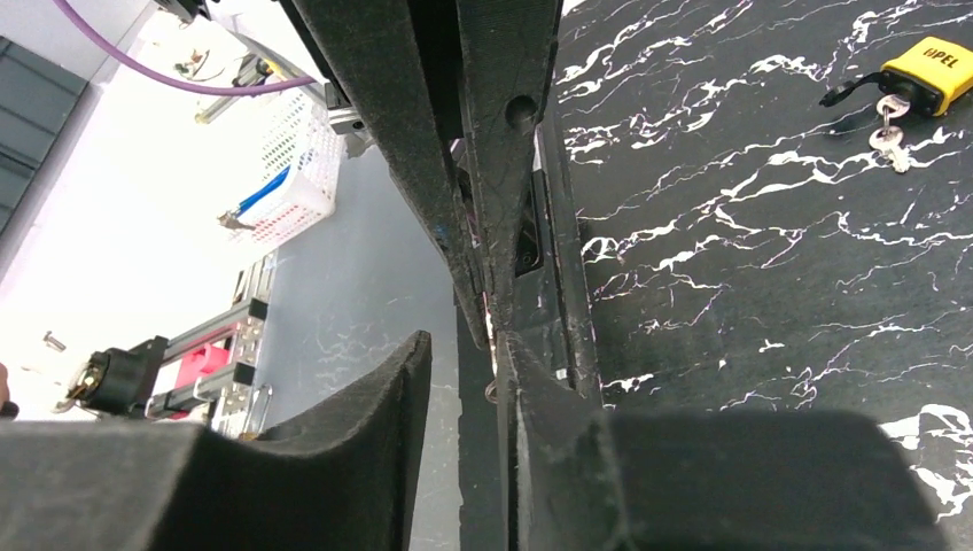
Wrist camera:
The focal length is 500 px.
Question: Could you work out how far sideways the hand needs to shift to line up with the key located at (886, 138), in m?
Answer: right 0.305 m

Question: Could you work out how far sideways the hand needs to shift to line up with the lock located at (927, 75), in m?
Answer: right 0.315 m

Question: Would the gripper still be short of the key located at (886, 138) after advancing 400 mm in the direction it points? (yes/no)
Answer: no

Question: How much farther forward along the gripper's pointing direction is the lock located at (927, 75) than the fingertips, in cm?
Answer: roughly 24.0 cm

